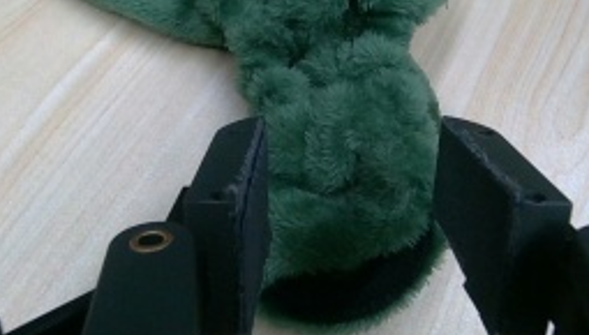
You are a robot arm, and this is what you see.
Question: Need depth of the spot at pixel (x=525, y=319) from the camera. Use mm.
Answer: approx. 78 mm

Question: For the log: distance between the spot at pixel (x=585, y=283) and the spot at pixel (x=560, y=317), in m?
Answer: approx. 0.011 m

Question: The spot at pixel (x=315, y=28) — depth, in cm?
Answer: approx. 15.4 cm

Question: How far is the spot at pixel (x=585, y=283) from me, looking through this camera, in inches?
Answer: approx. 2.6 in

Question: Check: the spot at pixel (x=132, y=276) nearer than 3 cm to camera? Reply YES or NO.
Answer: NO

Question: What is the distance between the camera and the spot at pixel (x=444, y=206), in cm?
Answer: approx. 9.9 cm

